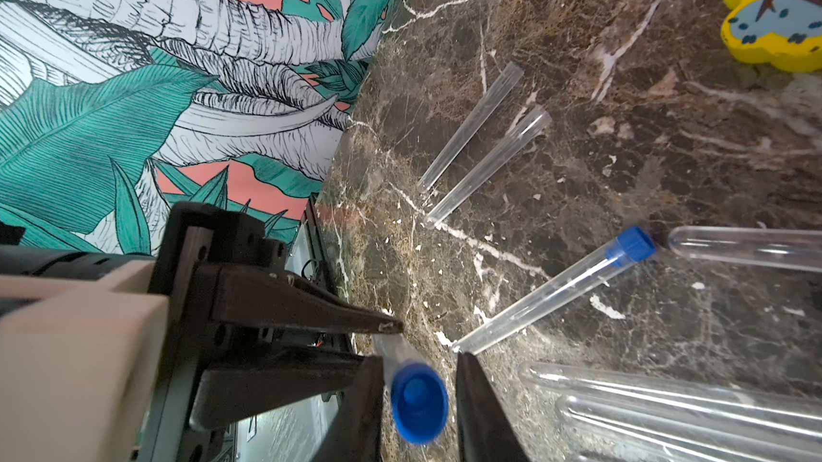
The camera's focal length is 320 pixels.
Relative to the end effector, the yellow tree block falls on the right.
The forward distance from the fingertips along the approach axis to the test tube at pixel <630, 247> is 7 centimeters.
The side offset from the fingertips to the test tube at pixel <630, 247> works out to 11 centimeters to the right.
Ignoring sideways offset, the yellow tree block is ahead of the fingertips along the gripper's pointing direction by 9 centimeters.
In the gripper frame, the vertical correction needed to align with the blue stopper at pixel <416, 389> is 1 centimeter down.
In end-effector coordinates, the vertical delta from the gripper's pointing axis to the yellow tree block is 9 centimeters up.
